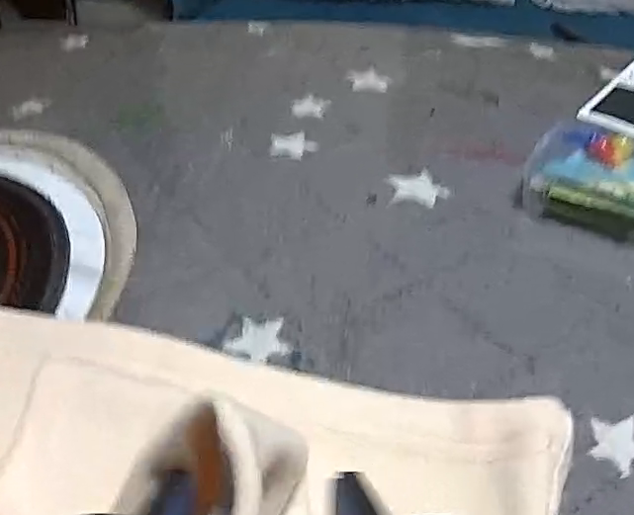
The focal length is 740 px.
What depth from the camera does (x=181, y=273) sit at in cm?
29.1

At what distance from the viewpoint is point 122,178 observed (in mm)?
355

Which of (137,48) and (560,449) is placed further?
(137,48)

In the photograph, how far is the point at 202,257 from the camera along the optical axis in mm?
299

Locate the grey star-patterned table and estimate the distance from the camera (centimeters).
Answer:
[360,237], 30.8 centimeters

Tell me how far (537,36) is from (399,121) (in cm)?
120.1

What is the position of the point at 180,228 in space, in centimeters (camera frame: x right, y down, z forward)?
(-5.9, -1.3, 31.8)

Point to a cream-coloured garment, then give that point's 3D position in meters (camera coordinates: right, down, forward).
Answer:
(102,417), at (-0.054, 0.040, 0.178)

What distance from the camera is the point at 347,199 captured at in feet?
1.087

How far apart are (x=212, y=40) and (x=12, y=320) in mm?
314

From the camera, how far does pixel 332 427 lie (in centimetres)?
21.4

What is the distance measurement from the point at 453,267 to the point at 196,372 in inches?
4.49

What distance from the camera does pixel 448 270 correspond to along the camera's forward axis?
0.288 m

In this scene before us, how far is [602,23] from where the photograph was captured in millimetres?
1532

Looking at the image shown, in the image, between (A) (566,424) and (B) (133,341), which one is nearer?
(A) (566,424)

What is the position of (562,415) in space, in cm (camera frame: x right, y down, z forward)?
(7.3, 4.6, 20.7)

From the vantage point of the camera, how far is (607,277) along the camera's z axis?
28.4 cm

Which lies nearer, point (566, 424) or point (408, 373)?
point (566, 424)

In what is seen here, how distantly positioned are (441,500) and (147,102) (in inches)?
12.57
